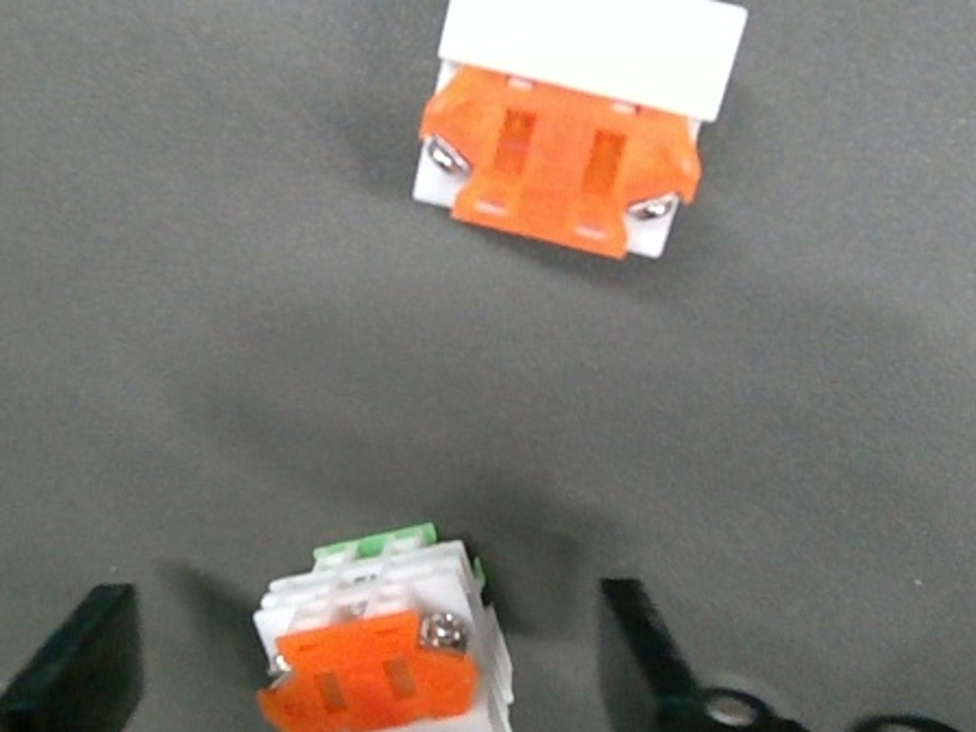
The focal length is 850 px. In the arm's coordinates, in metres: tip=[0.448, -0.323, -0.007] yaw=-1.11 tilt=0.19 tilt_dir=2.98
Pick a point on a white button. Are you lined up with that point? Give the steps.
White button: pixel (380, 689)
Spot straight below the gripper: (371, 642)
Offset right in the picture ≈ 0.006 m
Offset up in the picture ≈ 0.010 m (as if seen from straight overhead; perspective puts the point's pixel below the landing spot)
Picture right, in the arm's axes = (cos(yaw), sin(yaw)) = (cos(-1.11), sin(-1.11)) = (0.445, -0.896)
Picture up, in the arm's axes = (-sin(yaw), cos(yaw)) = (0.896, 0.445)
Move = offset right * picture right + offset up * picture up = 0.006 * (0.445, -0.896) + 0.010 * (0.896, 0.445) = (0.012, -0.001) m
New position = tip + move = (0.448, -0.323) + (0.012, -0.001) = (0.460, -0.324) m
Length of the move = sqrt(0.012^2 + (-0.001)^2) = 0.012 m
Lined up (within 0.02 m)? 0.012 < 0.02, so yes
